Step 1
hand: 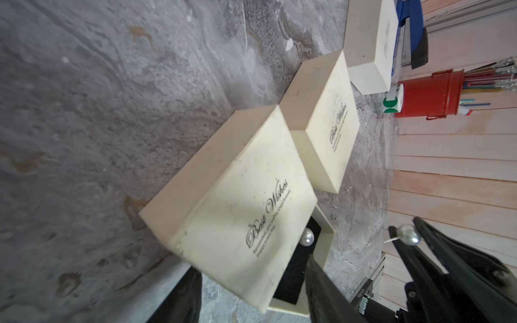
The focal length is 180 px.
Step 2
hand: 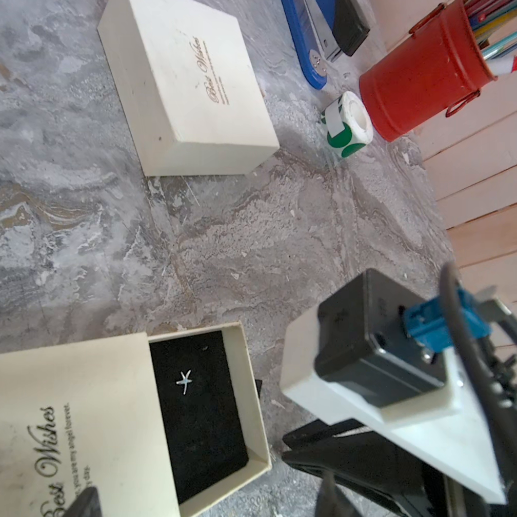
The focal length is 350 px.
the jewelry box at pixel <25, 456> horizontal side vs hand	Left.
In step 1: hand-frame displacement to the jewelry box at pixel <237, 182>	1 centimeter to the left, 5 centimeters up, 0 centimeters forward.
